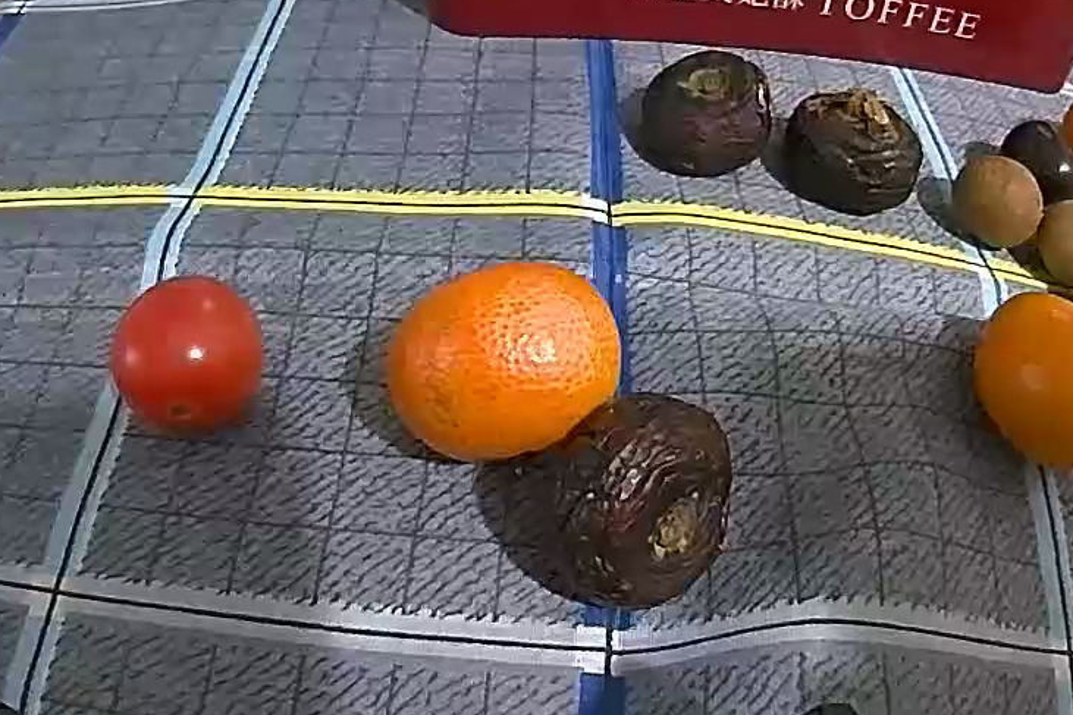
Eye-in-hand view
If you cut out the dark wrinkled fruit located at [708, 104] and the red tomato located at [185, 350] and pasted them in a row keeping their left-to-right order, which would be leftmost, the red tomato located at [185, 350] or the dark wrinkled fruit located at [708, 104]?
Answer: the red tomato
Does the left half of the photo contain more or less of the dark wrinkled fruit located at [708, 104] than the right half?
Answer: less
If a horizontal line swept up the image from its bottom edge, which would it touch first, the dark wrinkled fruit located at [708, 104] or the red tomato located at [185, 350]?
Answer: the red tomato
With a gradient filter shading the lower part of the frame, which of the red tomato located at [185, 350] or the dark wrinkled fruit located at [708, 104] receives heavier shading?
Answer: the red tomato
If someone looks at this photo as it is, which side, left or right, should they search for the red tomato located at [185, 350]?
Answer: left
